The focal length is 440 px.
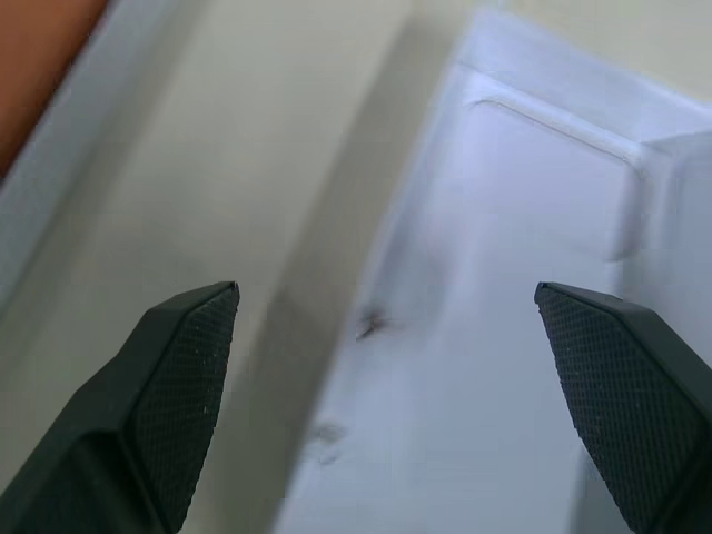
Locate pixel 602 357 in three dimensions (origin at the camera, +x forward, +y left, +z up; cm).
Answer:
(7.7, -4.4, -1.6)

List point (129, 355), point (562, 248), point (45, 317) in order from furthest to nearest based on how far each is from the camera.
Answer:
point (562, 248)
point (45, 317)
point (129, 355)

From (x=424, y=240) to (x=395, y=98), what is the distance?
0.06 m

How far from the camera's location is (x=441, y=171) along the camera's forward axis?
157 millimetres

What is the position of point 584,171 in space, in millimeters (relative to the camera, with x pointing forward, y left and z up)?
(169, -91, 37)

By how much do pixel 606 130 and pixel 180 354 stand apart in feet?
0.59

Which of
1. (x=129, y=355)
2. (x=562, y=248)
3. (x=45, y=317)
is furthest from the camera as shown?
(x=562, y=248)

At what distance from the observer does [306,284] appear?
0.448ft

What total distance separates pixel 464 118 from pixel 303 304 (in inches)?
3.69

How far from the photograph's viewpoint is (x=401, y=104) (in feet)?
0.54

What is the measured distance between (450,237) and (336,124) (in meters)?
0.06

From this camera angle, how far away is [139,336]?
0.07 metres

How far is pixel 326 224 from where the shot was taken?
0.473 ft

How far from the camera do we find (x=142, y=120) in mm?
141

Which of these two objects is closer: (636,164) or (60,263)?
(60,263)

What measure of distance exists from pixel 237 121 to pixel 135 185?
40 millimetres

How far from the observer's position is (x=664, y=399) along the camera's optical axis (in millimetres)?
62

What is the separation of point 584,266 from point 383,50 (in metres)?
0.11

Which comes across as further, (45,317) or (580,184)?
(580,184)

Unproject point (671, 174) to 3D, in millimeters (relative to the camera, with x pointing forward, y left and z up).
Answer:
(174, -129, 37)

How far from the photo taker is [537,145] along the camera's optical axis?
16.7cm

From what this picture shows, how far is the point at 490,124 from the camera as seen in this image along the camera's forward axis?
0.544 ft

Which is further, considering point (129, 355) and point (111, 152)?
point (111, 152)
